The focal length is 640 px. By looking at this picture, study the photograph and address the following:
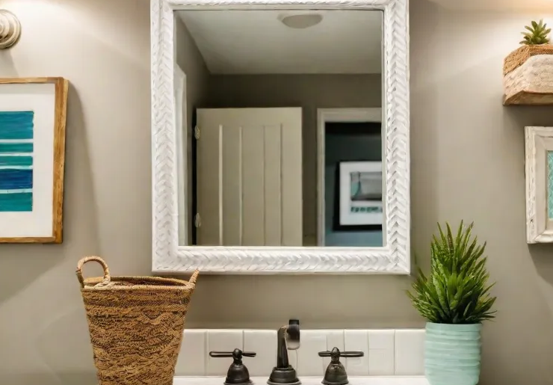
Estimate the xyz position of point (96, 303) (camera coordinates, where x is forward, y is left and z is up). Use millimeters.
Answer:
(1304, 365, -225)

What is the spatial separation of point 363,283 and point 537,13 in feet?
2.60

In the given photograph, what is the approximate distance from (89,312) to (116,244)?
0.26m

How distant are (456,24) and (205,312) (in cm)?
94

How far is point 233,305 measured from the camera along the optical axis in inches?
60.7

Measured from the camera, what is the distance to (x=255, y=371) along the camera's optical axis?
1.51 m

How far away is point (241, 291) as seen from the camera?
1543 millimetres

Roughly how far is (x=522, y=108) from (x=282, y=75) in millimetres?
595

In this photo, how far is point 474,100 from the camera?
1.55 meters

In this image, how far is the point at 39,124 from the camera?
1.57 metres

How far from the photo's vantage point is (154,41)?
1.55 meters

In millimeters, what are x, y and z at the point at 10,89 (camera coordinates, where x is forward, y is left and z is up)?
(1577, 650, 252)

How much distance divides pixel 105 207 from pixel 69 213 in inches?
3.6

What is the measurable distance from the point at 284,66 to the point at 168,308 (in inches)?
25.2

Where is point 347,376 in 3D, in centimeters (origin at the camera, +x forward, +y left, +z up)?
(143, -16, -42)

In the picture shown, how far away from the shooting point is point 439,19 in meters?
1.56

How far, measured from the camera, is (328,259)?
1.51 meters

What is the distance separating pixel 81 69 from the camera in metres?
1.59
